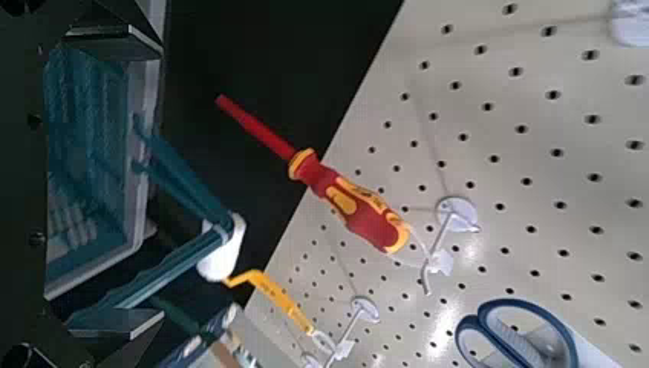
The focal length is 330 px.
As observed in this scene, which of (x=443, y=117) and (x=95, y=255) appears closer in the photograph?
(x=443, y=117)

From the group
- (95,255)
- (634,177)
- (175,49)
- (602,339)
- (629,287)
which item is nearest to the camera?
(634,177)

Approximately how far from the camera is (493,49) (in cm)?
23.3

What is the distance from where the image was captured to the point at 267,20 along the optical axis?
32.6 centimetres

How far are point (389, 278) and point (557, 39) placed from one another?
0.258 meters

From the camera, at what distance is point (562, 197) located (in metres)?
0.245

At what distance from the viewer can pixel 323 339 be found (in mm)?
351

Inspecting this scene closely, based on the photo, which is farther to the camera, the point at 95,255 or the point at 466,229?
the point at 95,255

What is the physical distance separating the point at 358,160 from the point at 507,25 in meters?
0.160

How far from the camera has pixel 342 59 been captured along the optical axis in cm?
30.2

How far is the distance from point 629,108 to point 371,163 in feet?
0.615

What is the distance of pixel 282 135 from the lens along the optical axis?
14.67 inches

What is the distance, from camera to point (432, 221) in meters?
0.307

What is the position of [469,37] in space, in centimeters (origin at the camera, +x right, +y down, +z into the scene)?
(10.3, -10.9, 23.8)

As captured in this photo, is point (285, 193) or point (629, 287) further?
point (285, 193)

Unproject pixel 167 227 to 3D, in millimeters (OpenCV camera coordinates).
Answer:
(-284, 71, 590)

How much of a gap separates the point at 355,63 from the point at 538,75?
0.469 feet

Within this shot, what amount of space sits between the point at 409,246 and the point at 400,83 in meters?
0.156

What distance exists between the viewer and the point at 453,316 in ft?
1.099

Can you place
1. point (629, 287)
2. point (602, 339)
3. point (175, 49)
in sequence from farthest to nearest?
point (175, 49) → point (602, 339) → point (629, 287)

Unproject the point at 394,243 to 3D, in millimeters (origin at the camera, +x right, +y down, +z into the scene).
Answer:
(46, 38, 226)

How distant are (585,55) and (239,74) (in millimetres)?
311

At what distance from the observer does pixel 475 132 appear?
0.260m
